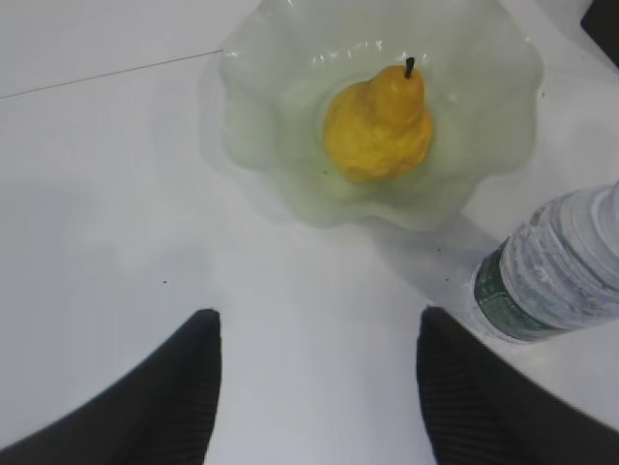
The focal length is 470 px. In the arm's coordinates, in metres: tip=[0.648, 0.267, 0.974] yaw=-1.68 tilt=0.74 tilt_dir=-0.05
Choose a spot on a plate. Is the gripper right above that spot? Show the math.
Plate: pixel (260, 126)
Where the gripper would land: (329, 378)
Gap right in the image ≈ -0.049 m
Gap up in the image ≈ 0.172 m
Image right, in the arm's axes = (cos(yaw), sin(yaw)) = (cos(-1.68), sin(-1.68)) = (-0.109, -0.994)
Image up, in the arm's axes = (-sin(yaw), cos(yaw)) = (0.994, -0.109)
Move = gap right * image right + gap up * image up = -0.049 * (-0.109, -0.994) + 0.172 * (0.994, -0.109) = (0.176, 0.030) m
New position = tip + move = (0.648, 0.267) + (0.176, 0.030) = (0.824, 0.297) m
Distance to move = sqrt(0.176^2 + 0.030^2) = 0.179 m
Lined up (within 0.02 m)? 0.179 >= 0.02, so no
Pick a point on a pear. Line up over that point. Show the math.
Pear: pixel (377, 122)
Where the gripper would land: (329, 378)
Gap right in the image ≈ 0.032 m
Gap up in the image ≈ 0.147 m
Image right, in the arm's axes = (cos(yaw), sin(yaw)) = (cos(-1.68), sin(-1.68)) = (-0.109, -0.994)
Image up, in the arm's axes = (-sin(yaw), cos(yaw)) = (0.994, -0.109)
Move = gap right * image right + gap up * image up = 0.032 * (-0.109, -0.994) + 0.147 * (0.994, -0.109) = (0.143, -0.048) m
New position = tip + move = (0.648, 0.267) + (0.143, -0.048) = (0.791, 0.219) m
Distance to move = sqrt(0.143^2 + (-0.048)^2) = 0.151 m
Lined up before the move (within 0.02 m)? 0.151 >= 0.02, so no
